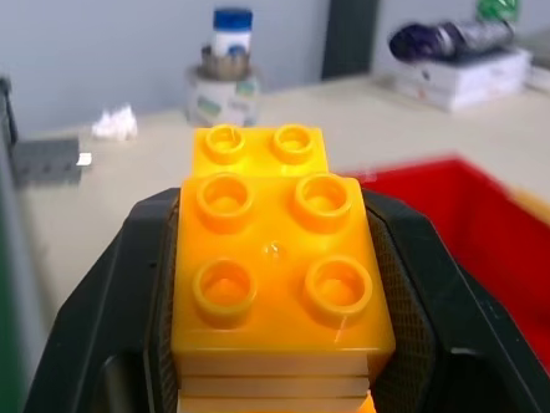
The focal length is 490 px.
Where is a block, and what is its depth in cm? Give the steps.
Position in the image: (289, 151)
Edges: (193, 150), (324, 150)
Apparent size = 324 - 193 = 131 px
True size: about 2.8 cm
Depth = focal length * true size / apparent size = 490 * 2.8 / 131 = 10.5 cm
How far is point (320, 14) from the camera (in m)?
1.043
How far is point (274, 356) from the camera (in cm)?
7.0
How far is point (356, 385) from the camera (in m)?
0.077
